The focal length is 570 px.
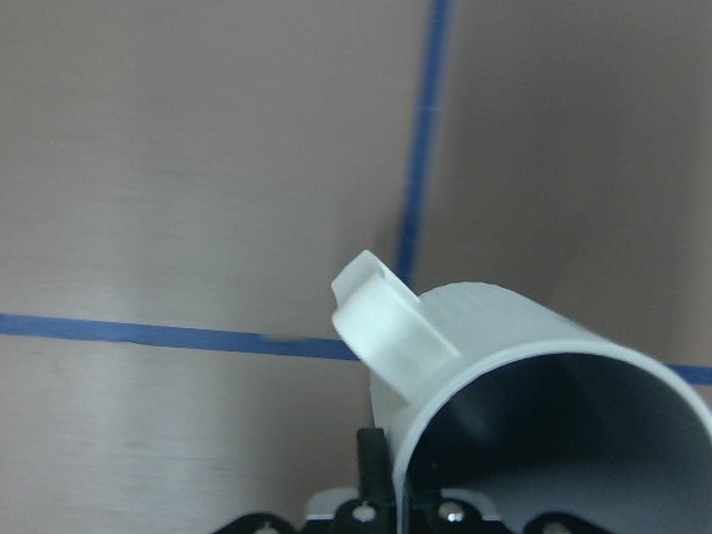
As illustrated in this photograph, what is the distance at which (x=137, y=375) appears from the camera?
0.281 meters

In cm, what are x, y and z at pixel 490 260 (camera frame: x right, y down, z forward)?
(6.9, -0.3, 29.2)

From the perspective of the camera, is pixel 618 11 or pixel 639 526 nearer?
pixel 639 526

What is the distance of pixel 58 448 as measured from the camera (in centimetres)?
28.1

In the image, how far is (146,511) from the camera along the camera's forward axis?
28.8 centimetres

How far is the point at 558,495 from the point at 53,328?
0.236m

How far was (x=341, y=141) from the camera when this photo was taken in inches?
11.05

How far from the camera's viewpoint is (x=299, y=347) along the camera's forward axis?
0.286m

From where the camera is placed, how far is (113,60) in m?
0.268

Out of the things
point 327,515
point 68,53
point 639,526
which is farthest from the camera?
point 68,53

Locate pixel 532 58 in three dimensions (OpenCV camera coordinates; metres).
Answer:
(0.088, -0.105, 0.286)

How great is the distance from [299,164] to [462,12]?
0.110 metres

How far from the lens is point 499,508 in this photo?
0.197 m

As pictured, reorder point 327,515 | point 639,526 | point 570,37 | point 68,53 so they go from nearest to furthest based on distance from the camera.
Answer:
1. point 327,515
2. point 639,526
3. point 68,53
4. point 570,37

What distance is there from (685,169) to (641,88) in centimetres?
4.8

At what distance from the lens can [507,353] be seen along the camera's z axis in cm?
13.6

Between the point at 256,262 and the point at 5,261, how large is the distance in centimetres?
12.0

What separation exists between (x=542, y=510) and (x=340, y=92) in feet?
0.660

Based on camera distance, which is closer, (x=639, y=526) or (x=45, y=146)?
(x=639, y=526)

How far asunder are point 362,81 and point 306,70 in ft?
0.090

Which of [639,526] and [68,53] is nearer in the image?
[639,526]

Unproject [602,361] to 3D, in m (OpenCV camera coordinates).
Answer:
(0.077, 0.030, 0.180)

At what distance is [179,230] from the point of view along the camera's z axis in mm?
277
